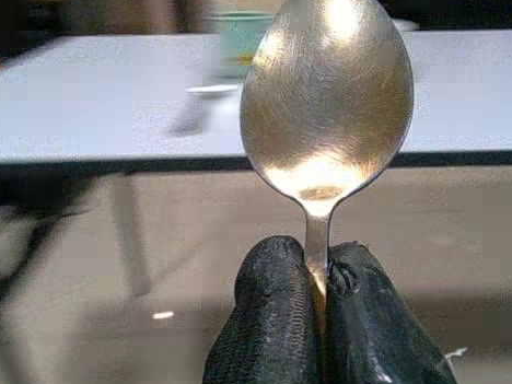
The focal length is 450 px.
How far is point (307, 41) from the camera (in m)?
0.117
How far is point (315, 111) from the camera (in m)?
0.115
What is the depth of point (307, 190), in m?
0.115
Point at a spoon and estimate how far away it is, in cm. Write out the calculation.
Position in the image: (326, 85)
Edges: (241, 124), (377, 177)
Apparent size = √((377 - 241)² + (177 - 124)²) = 146 px
Real size ≈ 3.9 cm
Depth = focal length × real size / apparent size = 450 × 3.9 / 146 = 12.0 cm
